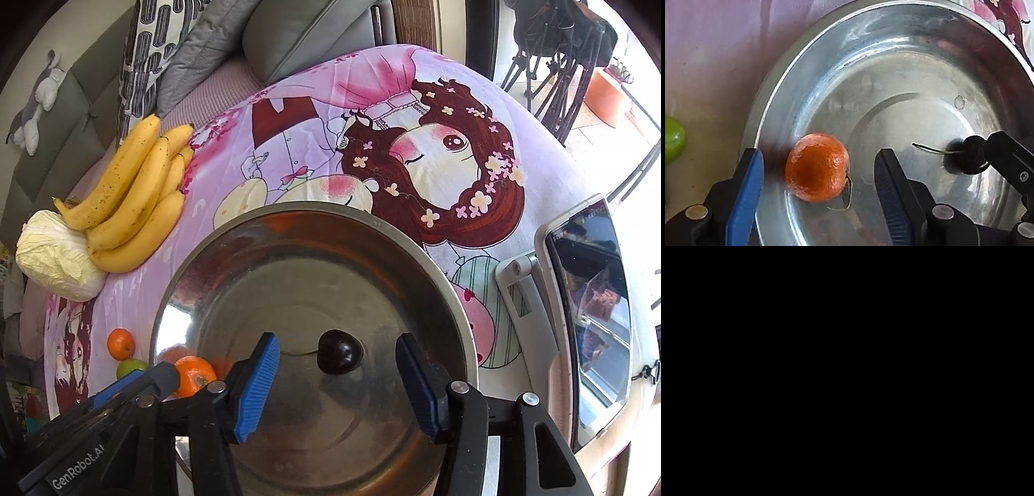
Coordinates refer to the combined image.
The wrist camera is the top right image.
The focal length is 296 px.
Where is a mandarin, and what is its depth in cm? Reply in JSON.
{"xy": [815, 166], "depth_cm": 14.1}
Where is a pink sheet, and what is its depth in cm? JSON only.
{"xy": [702, 18], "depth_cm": 17.9}
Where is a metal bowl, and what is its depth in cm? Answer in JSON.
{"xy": [914, 33], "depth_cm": 19.7}
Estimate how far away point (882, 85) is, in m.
0.20
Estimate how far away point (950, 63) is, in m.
0.21
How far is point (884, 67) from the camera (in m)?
0.20
